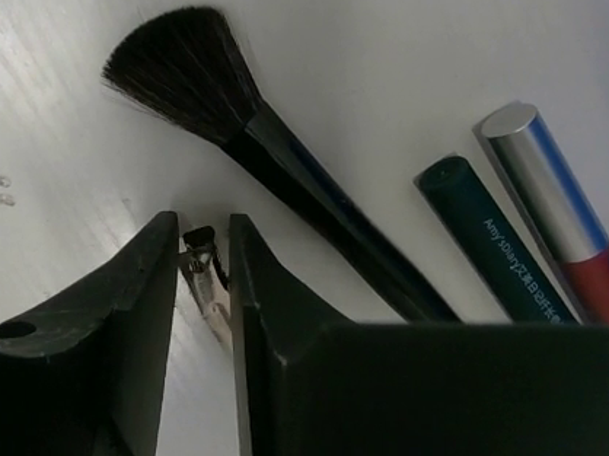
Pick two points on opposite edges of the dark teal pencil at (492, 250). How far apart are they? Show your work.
Physical size: about 1.3 cm
Edge pixels: (472, 264), (516, 235)
Size in the image = sqrt((516 - 472)^2 + (264 - 235)^2) = 53 px
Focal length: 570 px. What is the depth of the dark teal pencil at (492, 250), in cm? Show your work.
Distance = focal length * physical size / size in the image = 570 * 1.3 / 53 = 14.0 cm
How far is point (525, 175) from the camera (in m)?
0.13
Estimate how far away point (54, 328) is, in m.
0.07
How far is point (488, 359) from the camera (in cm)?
3.3
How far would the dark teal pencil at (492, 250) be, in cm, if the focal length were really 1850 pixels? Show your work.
Distance = focal length * physical size / size in the image = 1850 * 1.3 / 53 = 45.4 cm
